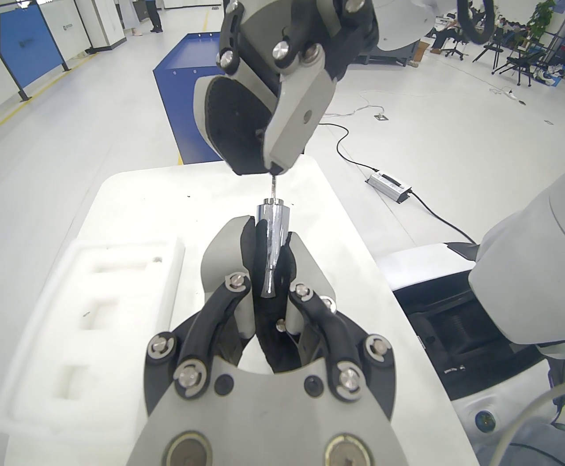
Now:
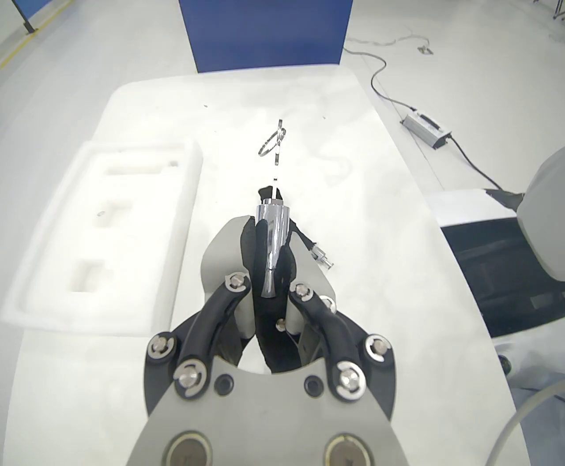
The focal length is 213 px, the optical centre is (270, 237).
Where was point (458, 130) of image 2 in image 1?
[419, 186]
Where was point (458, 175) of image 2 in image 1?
[423, 225]
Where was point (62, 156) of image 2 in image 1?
[46, 222]
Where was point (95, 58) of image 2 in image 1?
[86, 128]
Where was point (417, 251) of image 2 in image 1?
[381, 331]
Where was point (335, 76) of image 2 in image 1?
[300, 165]
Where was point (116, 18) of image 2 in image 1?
[108, 92]
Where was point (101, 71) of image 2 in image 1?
[92, 141]
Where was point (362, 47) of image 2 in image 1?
[326, 119]
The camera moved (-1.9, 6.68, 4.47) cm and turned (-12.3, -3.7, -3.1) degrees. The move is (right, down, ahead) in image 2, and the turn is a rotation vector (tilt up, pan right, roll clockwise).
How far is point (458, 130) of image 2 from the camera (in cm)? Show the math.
In image 1: (419, 186)
Lens distortion: too large to triangulate
Depth by eye ≈ 133.6 cm
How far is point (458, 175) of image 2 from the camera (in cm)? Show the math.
In image 1: (423, 225)
Lens distortion: too large to triangulate
Depth by eye ≈ 116.0 cm
